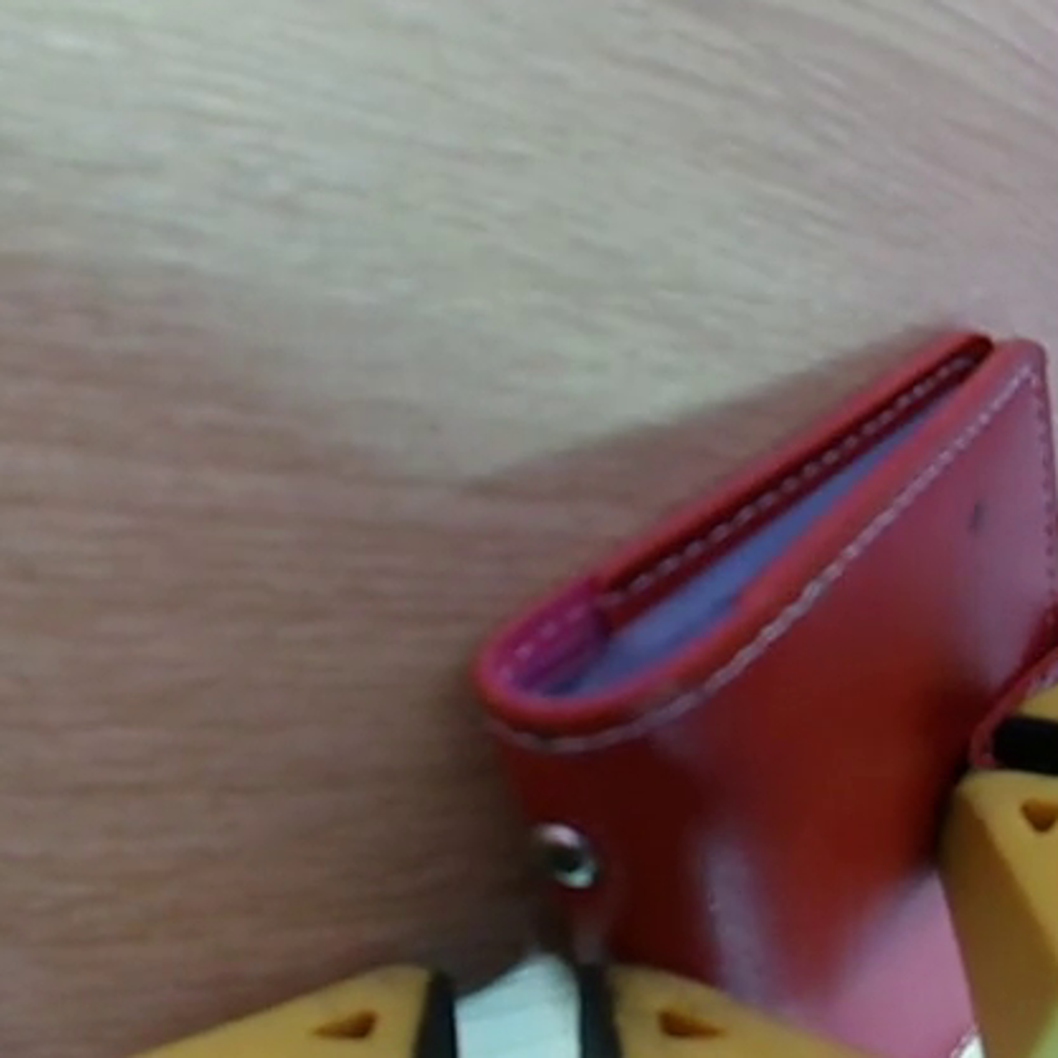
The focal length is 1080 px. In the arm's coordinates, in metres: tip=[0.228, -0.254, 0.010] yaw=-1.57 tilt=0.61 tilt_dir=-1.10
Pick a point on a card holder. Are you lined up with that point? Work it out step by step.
Card holder: pixel (815, 749)
Where the gripper would land, going straight down: (492, 969)
Gap right in the image: about 0.022 m
Gap up in the image: about 0.025 m
Image right, in the arm's axes = (cos(yaw), sin(yaw)) = (cos(-1.57), sin(-1.57)) = (0.001, -1.000)
Image up, in the arm's axes = (-sin(yaw), cos(yaw)) = (1.000, 0.001)
Move = gap right * image right + gap up * image up = 0.022 * (0.001, -1.000) + 0.025 * (1.000, 0.001) = (0.025, -0.022) m
Target = tip + move = (0.228, -0.254) + (0.025, -0.022) = (0.253, -0.276) m
Distance to move = sqrt(0.025^2 + (-0.022)^2) = 0.033 m
Lined up (within 0.02 m)? 0.033 >= 0.02, so no
